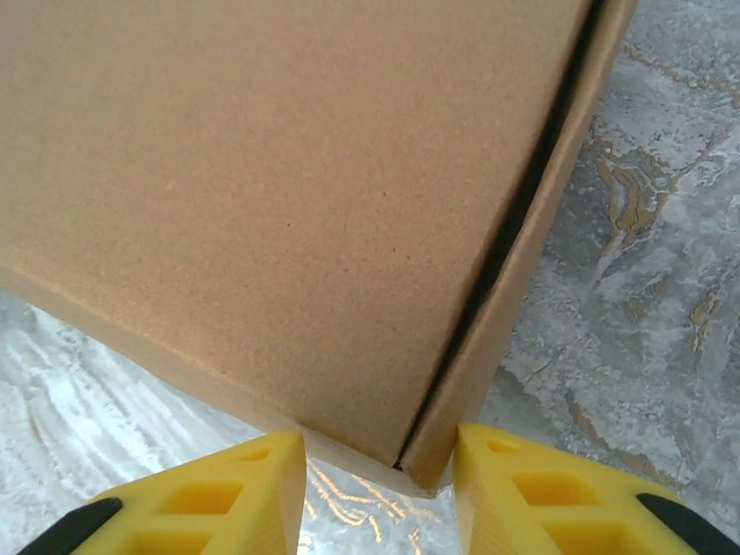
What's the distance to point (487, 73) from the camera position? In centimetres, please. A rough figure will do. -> I'd estimate 10 cm.
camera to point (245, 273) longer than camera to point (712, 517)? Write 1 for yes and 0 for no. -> 0
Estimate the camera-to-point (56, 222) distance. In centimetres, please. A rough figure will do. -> I'd estimate 11 cm.
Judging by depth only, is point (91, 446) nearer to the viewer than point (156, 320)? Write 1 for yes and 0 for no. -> 0
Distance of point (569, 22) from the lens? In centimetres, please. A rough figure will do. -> Around 10 cm.
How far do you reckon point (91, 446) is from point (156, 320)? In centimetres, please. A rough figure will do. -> It's about 14 cm.
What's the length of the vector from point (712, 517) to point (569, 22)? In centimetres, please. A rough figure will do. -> The distance is about 14 cm.
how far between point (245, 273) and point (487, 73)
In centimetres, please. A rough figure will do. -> Around 7 cm, point to point.
